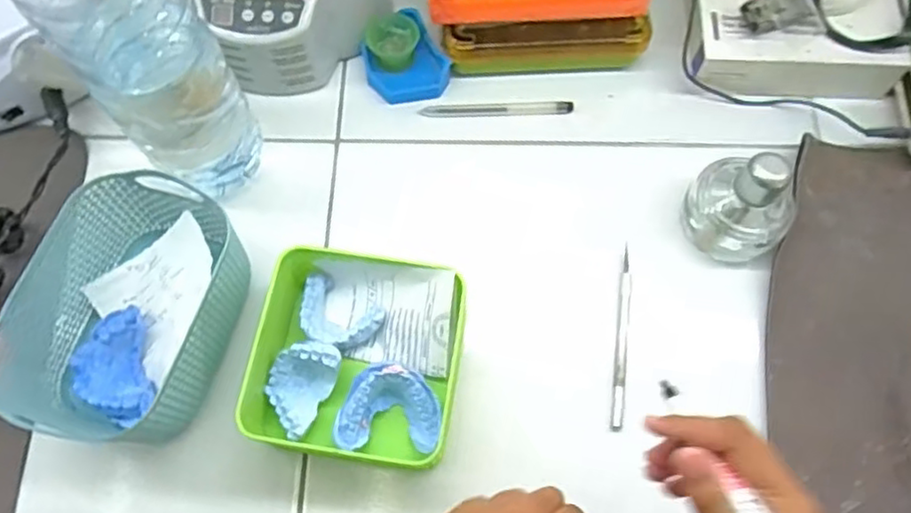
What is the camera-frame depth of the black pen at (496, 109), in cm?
55.6
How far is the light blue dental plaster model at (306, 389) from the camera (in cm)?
44.3
